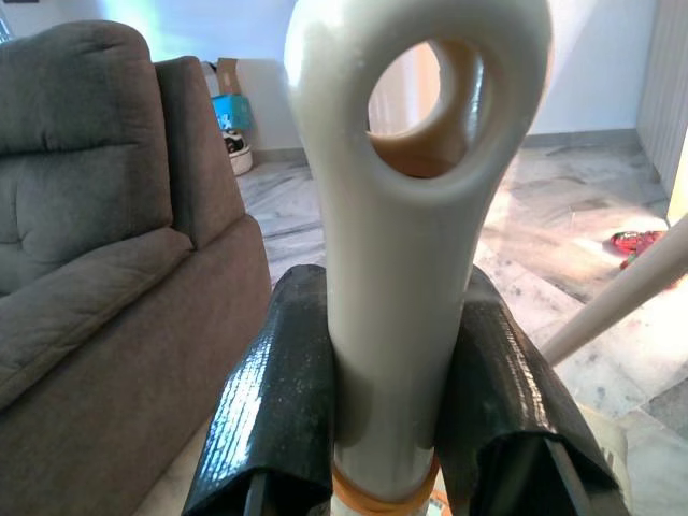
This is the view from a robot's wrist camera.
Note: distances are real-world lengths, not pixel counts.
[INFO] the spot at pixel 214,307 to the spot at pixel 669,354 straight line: 111 cm
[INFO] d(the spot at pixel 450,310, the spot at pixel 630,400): 115 cm
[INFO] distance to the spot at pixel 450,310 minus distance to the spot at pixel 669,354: -102 cm
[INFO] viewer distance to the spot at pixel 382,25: 6 cm
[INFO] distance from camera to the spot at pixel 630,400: 98 cm
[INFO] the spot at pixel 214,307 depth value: 98 cm
